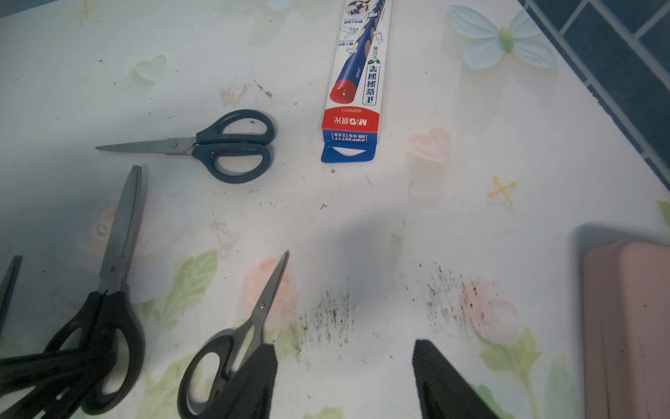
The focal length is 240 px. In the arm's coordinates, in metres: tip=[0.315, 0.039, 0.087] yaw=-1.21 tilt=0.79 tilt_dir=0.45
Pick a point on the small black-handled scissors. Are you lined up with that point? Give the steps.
Small black-handled scissors: pixel (250, 323)
Spot straight below the gripper: (346, 327)
Error right in the image ≈ -0.069 m
Error up in the image ≈ 0.001 m
Image right, in the arm's axes = (cos(yaw), sin(yaw)) = (cos(-1.21), sin(-1.21)) = (0.353, -0.936)
Image up, in the arm's axes = (-sin(yaw), cos(yaw)) = (0.936, 0.353)
Move = error right * image right + error up * image up = -0.069 * (0.353, -0.936) + 0.001 * (0.936, 0.353) = (-0.023, 0.065) m
Goal = tip + move = (0.315, 0.039) + (-0.023, 0.065) = (0.292, 0.104) m
Length of the move = sqrt((-0.023)^2 + 0.065^2) = 0.069 m
Lined up (within 0.02 m)? 0.069 >= 0.02, so no
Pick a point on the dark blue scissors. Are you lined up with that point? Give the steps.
Dark blue scissors: pixel (224, 145)
Spot straight below the gripper: (346, 327)
Error right in the image ≈ -0.108 m
Error up in the image ≈ 0.138 m
Image right, in the arm's axes = (cos(yaw), sin(yaw)) = (cos(-1.21), sin(-1.21)) = (0.353, -0.936)
Image up, in the arm's axes = (-sin(yaw), cos(yaw)) = (0.936, 0.353)
Move = error right * image right + error up * image up = -0.108 * (0.353, -0.936) + 0.138 * (0.936, 0.353) = (0.091, 0.150) m
Goal = tip + move = (0.315, 0.039) + (0.091, 0.150) = (0.406, 0.189) m
Length of the move = sqrt(0.091^2 + 0.150^2) = 0.175 m
Lined up (within 0.02 m)? 0.175 >= 0.02, so no
